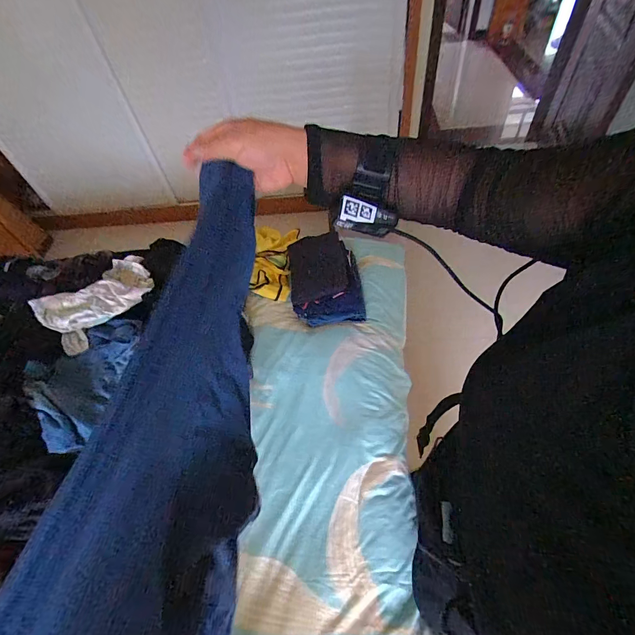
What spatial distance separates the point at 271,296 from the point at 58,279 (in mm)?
668

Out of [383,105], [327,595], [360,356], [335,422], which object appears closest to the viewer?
[383,105]

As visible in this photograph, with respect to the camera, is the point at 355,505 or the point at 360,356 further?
the point at 360,356

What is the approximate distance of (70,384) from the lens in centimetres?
79.1

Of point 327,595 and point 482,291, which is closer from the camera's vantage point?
point 482,291

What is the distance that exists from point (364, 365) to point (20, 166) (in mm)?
2414

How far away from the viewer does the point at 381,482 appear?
71.4 centimetres

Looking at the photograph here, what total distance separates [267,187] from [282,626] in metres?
0.691

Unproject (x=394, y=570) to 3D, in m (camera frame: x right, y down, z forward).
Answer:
(0.138, 0.451, 0.626)

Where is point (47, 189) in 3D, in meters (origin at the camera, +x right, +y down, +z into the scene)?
(-1.671, -0.794, 2.176)

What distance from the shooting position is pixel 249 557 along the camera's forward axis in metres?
0.661

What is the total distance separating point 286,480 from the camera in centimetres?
73.2

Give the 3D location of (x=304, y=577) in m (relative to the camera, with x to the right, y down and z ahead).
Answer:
(-0.023, 0.461, 0.621)

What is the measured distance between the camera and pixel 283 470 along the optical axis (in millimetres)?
745

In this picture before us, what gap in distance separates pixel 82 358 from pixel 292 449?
566 millimetres

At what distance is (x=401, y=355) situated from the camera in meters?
0.925

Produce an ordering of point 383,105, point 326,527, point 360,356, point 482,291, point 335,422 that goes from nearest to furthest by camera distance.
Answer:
point 383,105 < point 482,291 < point 326,527 < point 335,422 < point 360,356

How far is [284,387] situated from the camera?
843 mm

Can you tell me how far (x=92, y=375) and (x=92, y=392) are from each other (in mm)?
52

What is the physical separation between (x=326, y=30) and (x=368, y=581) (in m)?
0.764

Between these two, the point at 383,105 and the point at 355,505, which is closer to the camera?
the point at 383,105

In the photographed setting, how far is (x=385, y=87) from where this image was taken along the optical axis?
1.002 feet

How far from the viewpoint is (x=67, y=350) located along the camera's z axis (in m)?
0.880
